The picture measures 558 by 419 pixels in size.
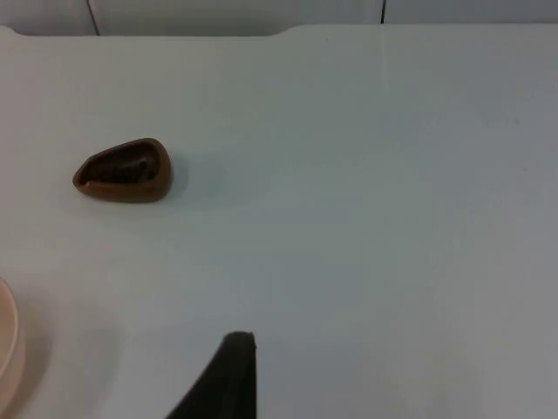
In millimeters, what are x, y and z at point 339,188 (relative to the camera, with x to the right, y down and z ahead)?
(61, -36, 529)

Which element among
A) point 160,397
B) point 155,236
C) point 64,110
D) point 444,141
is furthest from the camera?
point 64,110

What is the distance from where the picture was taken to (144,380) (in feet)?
1.34

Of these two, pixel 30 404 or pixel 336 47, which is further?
pixel 336 47

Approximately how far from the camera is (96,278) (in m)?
0.47

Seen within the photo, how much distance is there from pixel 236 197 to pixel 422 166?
192mm

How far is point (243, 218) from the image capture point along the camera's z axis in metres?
0.51

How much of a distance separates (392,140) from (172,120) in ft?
0.82

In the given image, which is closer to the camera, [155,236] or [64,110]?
[155,236]

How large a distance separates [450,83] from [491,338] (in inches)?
13.22

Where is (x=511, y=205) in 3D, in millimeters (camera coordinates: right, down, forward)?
(220, -18, 506)

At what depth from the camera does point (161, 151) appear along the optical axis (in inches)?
21.26

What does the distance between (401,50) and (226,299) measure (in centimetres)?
41.8

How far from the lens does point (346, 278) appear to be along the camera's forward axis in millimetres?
459

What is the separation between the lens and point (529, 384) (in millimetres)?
393

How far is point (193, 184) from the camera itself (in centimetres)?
54.1

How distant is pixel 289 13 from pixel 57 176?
0.38 m

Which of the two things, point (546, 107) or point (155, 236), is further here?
point (546, 107)

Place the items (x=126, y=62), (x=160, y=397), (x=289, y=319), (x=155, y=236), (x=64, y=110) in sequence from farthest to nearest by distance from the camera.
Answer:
(x=126, y=62) → (x=64, y=110) → (x=155, y=236) → (x=289, y=319) → (x=160, y=397)

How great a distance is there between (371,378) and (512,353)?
0.361 feet

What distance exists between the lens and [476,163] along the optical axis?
54.4 centimetres

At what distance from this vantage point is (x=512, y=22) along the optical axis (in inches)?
28.07

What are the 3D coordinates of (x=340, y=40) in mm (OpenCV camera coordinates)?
(82, -242, 701)
